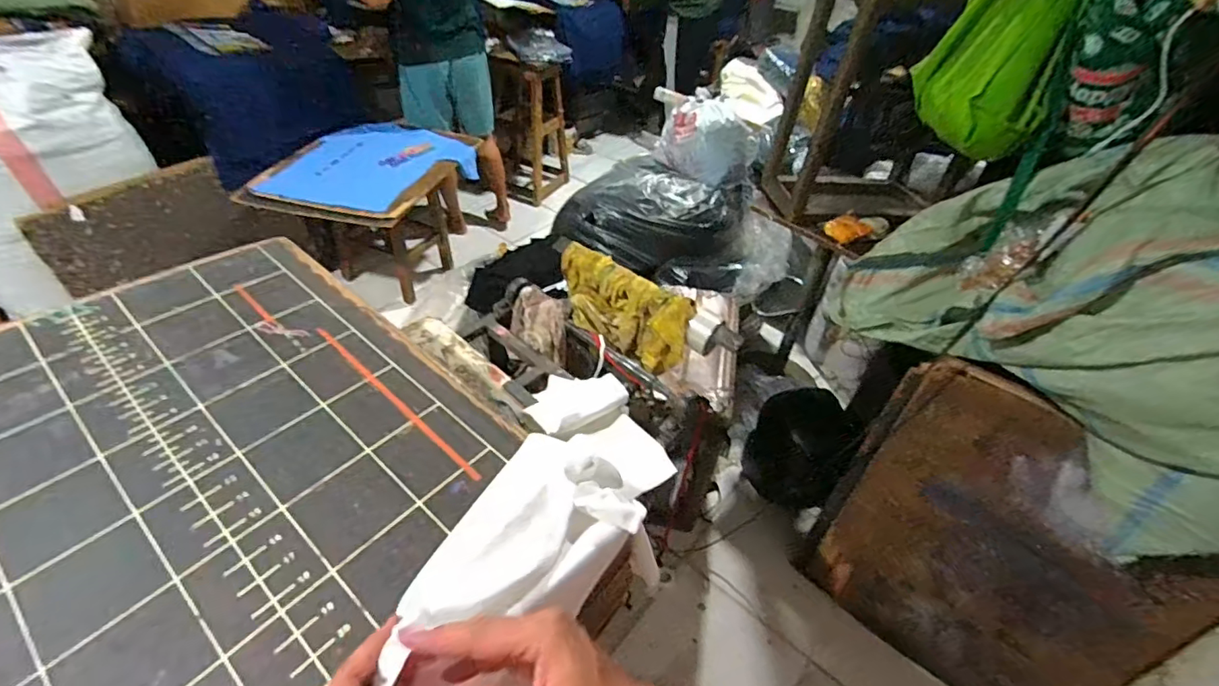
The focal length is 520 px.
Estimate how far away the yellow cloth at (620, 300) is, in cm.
112.7
